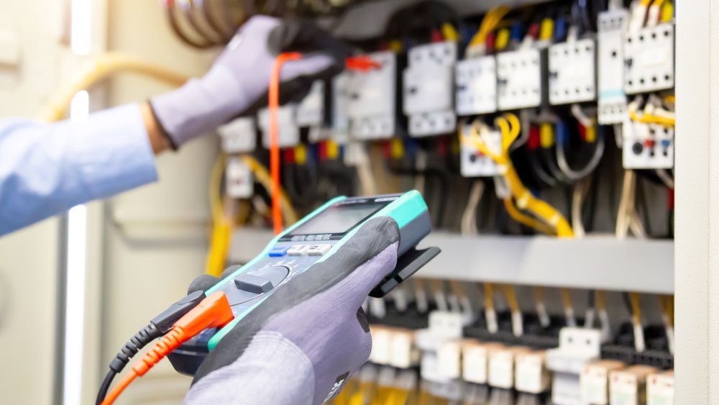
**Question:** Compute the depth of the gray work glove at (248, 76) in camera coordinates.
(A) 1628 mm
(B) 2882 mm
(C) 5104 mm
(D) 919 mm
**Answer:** (D) 919 mm

